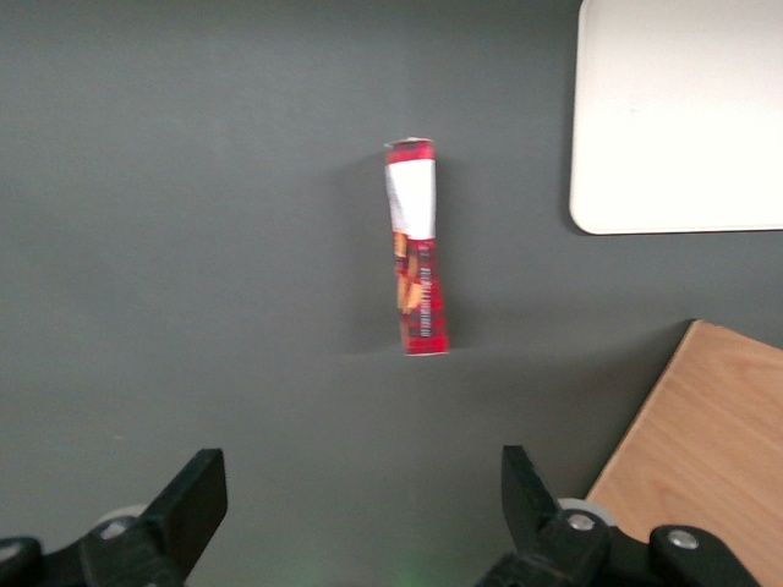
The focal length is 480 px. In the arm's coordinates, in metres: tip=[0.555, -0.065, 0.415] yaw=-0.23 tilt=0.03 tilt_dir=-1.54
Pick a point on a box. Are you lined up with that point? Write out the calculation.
Box: at (415, 251)
Where the gripper would land: (379, 275)
Gap right in the image: about 0.036 m
Gap up in the image: about 0.039 m
Image right, in the arm's axes = (cos(yaw), sin(yaw)) = (cos(-0.23), sin(-0.23)) = (0.974, -0.228)
Image up, in the arm's axes = (-sin(yaw), cos(yaw)) = (0.228, 0.974)
Move = gap right * image right + gap up * image up = 0.036 * (0.974, -0.228) + 0.039 * (0.228, 0.974) = (0.044, 0.030) m
New position = tip + move = (0.555, -0.065) + (0.044, 0.030) = (0.599, -0.035) m
Distance to move = sqrt(0.044^2 + 0.030^2) = 0.053 m
Lined up (within 0.02 m)? 0.053 >= 0.02, so no
